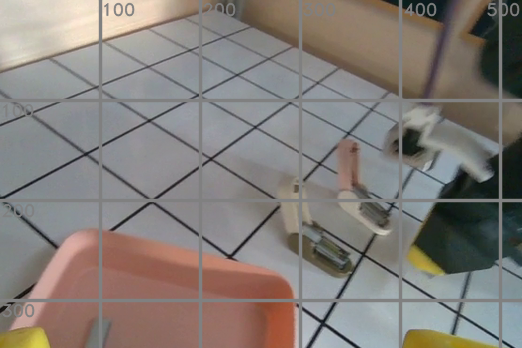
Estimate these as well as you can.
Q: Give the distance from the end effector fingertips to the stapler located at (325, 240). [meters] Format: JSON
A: {"result_m": 0.281}
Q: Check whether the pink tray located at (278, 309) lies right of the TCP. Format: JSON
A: {"result": true}
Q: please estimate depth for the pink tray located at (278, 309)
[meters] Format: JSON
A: {"result_m": 0.297}
